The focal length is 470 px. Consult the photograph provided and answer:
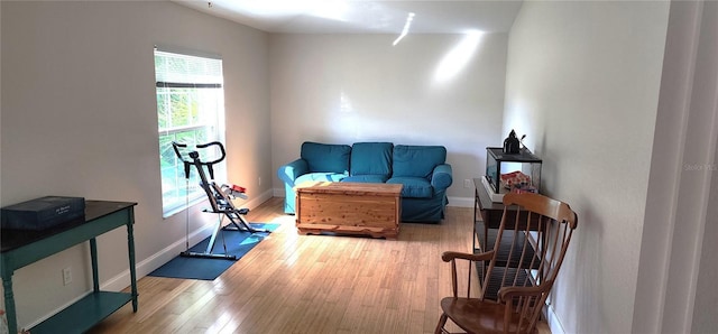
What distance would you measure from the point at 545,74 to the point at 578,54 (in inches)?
33.5

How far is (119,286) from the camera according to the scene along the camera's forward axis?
343 centimetres

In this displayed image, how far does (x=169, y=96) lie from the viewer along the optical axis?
13.6ft

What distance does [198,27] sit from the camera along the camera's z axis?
4.44 metres

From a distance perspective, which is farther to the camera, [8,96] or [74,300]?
[74,300]

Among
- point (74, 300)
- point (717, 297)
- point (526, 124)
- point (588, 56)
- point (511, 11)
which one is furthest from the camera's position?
point (511, 11)

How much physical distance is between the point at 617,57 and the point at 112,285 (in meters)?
3.44

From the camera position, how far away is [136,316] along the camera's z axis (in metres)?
3.07

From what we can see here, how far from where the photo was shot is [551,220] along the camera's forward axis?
286cm

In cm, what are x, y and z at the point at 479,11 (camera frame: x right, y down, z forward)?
(129, -166, 500)

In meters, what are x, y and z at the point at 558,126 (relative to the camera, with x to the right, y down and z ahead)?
(1.26, -0.26, 2.95)

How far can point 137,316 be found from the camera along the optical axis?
10.1 ft

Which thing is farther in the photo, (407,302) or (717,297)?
(407,302)

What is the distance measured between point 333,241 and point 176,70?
2.18 m

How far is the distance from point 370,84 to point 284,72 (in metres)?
1.18

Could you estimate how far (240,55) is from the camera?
539 centimetres

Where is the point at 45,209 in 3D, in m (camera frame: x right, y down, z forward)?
(-1.61, 0.22, 2.41)

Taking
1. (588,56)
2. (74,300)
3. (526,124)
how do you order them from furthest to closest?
(526,124) → (74,300) → (588,56)

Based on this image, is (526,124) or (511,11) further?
(511,11)

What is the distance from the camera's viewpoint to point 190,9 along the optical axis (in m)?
4.28

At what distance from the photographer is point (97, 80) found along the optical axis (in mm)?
3168

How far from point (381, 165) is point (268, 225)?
158 cm

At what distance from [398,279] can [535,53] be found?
2.16 metres
